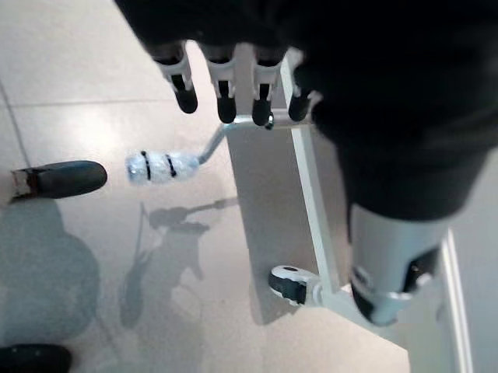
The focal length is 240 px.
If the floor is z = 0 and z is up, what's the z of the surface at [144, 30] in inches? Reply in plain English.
It's 20.7 inches up.
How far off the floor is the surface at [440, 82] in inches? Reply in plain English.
Its height is 22.7 inches.
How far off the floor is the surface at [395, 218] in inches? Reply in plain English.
Its height is 21.9 inches.
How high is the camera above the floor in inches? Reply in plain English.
It's 23.9 inches up.
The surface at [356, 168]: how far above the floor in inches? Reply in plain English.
Its height is 21.9 inches.
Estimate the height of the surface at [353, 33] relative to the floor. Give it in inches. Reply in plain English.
It's 22.3 inches up.
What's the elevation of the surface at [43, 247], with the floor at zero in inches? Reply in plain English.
Its height is 0.0 inches.
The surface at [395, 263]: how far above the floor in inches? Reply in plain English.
Its height is 21.6 inches.
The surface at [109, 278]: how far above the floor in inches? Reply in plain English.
Its height is 0.0 inches.
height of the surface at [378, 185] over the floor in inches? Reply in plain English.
Its height is 22.0 inches.
